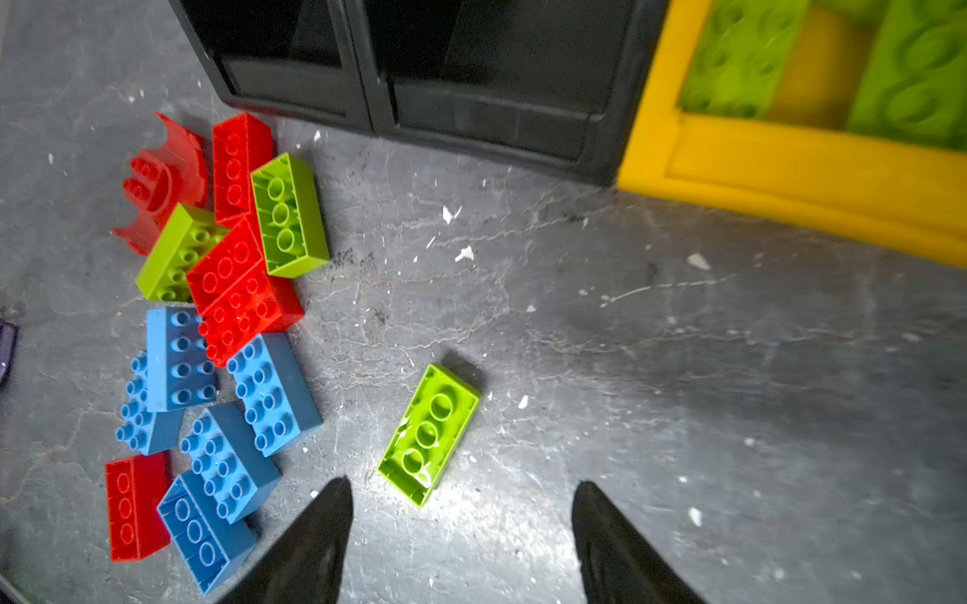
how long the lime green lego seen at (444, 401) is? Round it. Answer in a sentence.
Tip to tip, the lime green lego seen at (444, 401) measures about 7 cm.
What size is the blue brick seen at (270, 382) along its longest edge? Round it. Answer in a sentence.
Based on the photo, the length of the blue brick seen at (270, 382) is estimated at 6 cm.
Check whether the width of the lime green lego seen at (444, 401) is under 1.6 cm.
No.
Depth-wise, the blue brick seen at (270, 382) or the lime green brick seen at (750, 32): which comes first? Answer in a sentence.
Depth-wise, of the blue brick seen at (270, 382) and the lime green brick seen at (750, 32), the nearer is the lime green brick.
